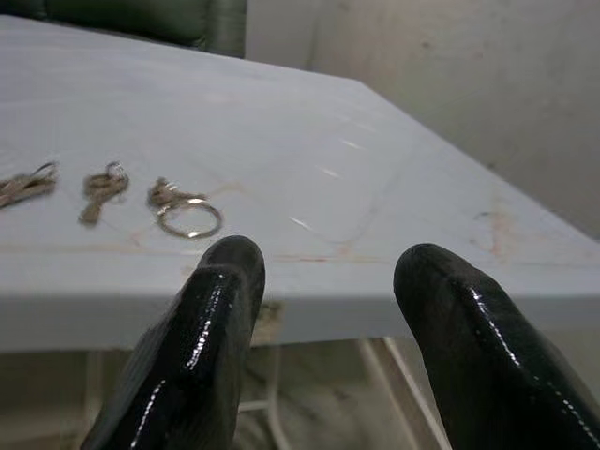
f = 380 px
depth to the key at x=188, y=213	0.25m
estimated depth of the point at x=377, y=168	0.43m
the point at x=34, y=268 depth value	0.18m
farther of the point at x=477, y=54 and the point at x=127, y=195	the point at x=477, y=54
